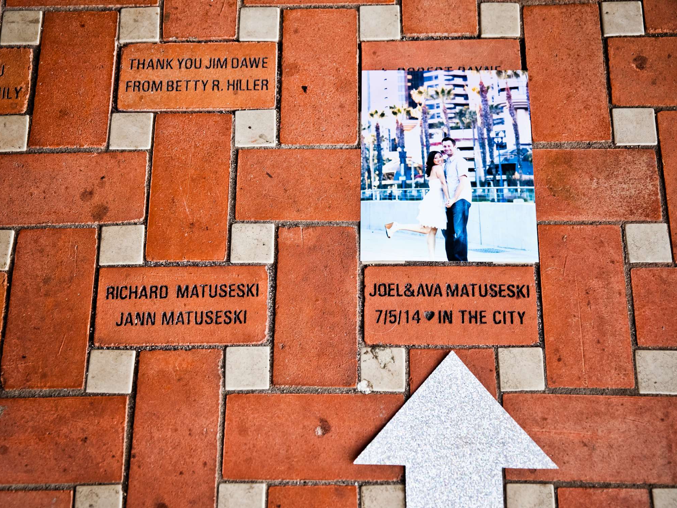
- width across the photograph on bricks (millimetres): 200
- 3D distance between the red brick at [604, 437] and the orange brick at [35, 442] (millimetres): 618
